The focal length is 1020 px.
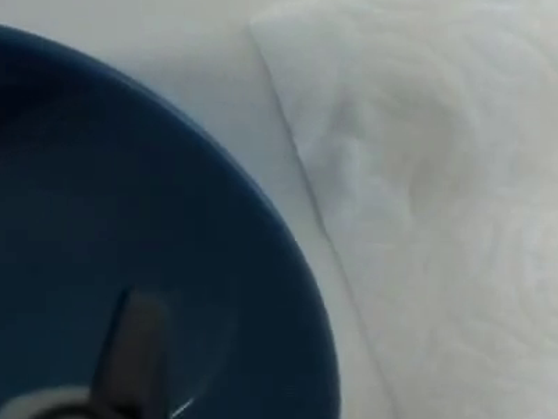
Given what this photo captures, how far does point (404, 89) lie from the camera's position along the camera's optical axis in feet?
0.87

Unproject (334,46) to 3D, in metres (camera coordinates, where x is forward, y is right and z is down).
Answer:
(0.261, 0.014, -0.042)

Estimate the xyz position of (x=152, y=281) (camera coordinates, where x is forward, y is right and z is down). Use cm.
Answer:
(29.0, -3.6, 2.1)

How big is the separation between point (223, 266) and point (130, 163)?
0.127 feet

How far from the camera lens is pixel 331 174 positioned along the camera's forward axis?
0.28 m

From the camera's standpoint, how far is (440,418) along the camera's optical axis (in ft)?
0.99

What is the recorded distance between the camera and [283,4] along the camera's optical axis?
258 millimetres

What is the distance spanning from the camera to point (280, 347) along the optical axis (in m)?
0.26

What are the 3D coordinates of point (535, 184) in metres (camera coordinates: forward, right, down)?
(0.272, 0.068, -0.007)

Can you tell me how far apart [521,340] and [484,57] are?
0.272ft

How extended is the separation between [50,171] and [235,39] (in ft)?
0.21

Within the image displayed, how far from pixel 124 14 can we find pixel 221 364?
103 mm

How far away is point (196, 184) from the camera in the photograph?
0.908 ft

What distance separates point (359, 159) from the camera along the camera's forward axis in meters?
0.27

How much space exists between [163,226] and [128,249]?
1.3cm

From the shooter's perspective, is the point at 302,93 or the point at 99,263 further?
the point at 99,263

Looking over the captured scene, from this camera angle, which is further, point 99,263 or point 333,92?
point 99,263

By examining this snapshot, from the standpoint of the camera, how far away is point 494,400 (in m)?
0.30

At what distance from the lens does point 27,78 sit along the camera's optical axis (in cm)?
26.7

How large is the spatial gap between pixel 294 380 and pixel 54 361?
8.7 centimetres
